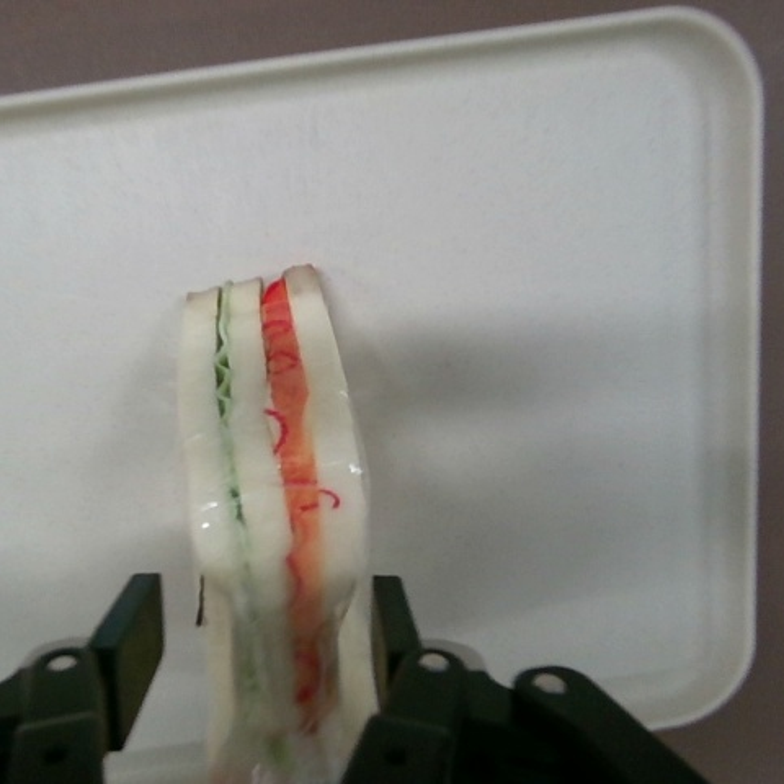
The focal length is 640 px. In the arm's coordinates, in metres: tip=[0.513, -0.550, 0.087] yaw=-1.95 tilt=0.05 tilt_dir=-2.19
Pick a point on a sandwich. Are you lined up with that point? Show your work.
Sandwich: at (276, 541)
Spot straight below the gripper: (269, 603)
Gap right in the image: about 0.002 m
Gap up in the image: about 0.018 m
Image right, in the arm's axes = (cos(yaw), sin(yaw)) = (cos(-1.95), sin(-1.95)) = (-0.370, -0.929)
Image up, in the arm's axes = (-sin(yaw), cos(yaw)) = (0.929, -0.370)
Move = gap right * image right + gap up * image up = 0.002 * (-0.370, -0.929) + 0.018 * (0.929, -0.370) = (0.016, -0.009) m
Target = tip + move = (0.513, -0.550) + (0.016, -0.009) = (0.529, -0.559) m
Distance to move = sqrt(0.016^2 + (-0.009)^2) = 0.018 m
Lined up (within 0.02 m)? 0.018 < 0.02, so yes
